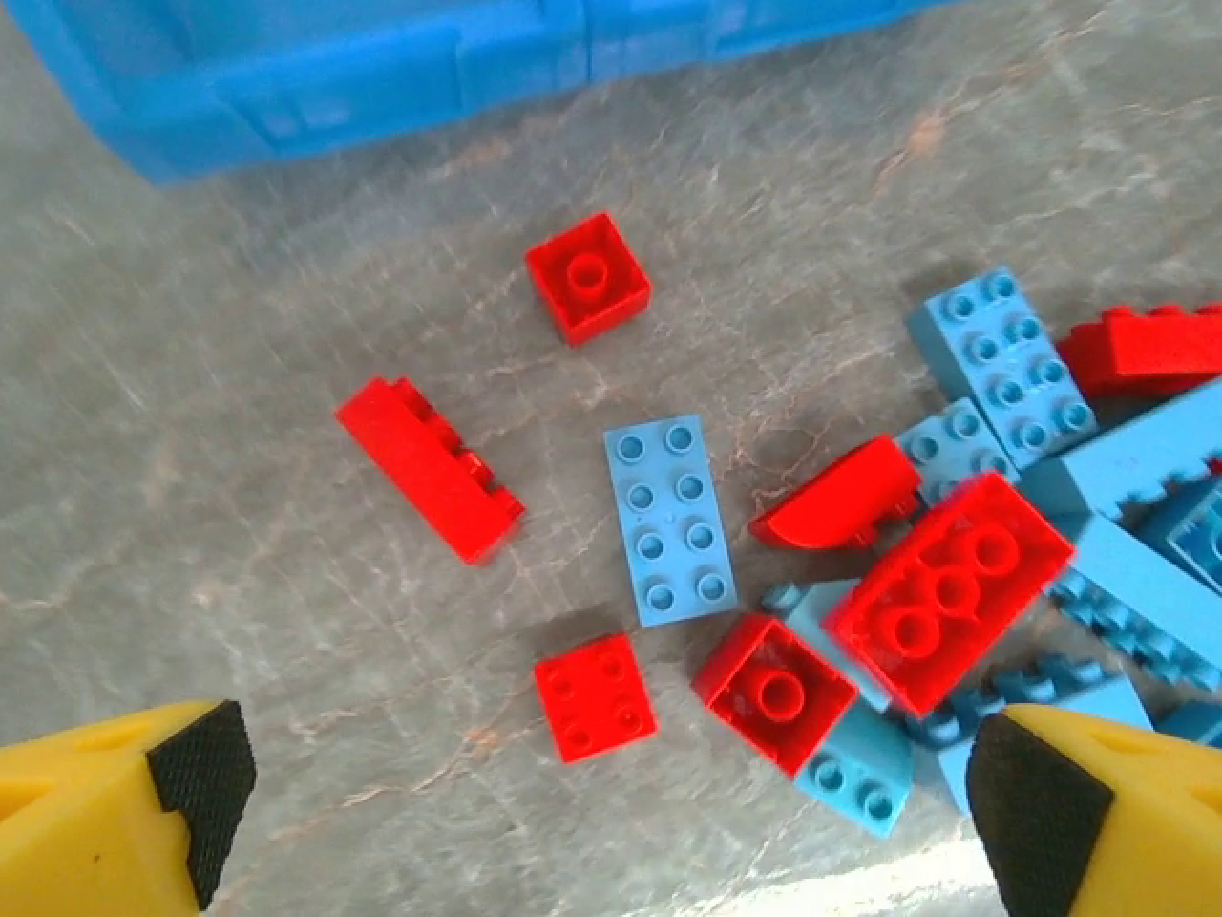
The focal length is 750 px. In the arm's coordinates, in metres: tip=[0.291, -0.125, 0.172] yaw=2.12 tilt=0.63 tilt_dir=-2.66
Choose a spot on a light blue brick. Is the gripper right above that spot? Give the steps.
Light blue brick: pixel (680, 574)
Where the gripper would land: (595, 654)
Offset right in the image ≈ 0.027 m
Offset up in the image ≈ 0.025 m
Image right, in the arm's axes = (cos(yaw), sin(yaw)) = (cos(2.12), sin(2.12)) = (-0.522, 0.853)
Image up, in the arm's axes = (-sin(yaw), cos(yaw)) = (-0.853, -0.522)
Move = offset right * image right + offset up * image up = 0.027 * (-0.522, 0.853) + 0.025 * (-0.853, -0.522) = (-0.035, 0.010) m
Target = tip + move = (0.291, -0.125) + (-0.035, 0.010) = (0.256, -0.115) m
Distance to move = sqrt((-0.035)^2 + 0.010^2) = 0.036 m
Lined up (within 0.02 m)? 0.036 >= 0.02, so no
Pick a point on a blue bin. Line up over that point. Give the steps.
Blue bin: pixel (197, 86)
Where the gripper would land: (595, 654)
Offset right in the image ≈ -0.116 m
Offset up in the image ≈ 0.167 m
Image right, in the arm's axes = (cos(yaw), sin(yaw)) = (cos(2.12), sin(2.12)) = (-0.522, 0.853)
Image up, in the arm's axes = (-sin(yaw), cos(yaw)) = (-0.853, -0.522)
Move = offset right * image right + offset up * image up = -0.116 * (-0.522, 0.853) + 0.167 * (-0.853, -0.522) = (-0.082, -0.186) m
Target = tip + move = (0.291, -0.125) + (-0.082, -0.186) = (0.209, -0.311) m
Distance to move = sqrt((-0.082)^2 + (-0.186)^2) = 0.203 m
Lined up to begin with (within 0.02 m)? 0.203 >= 0.02, so no
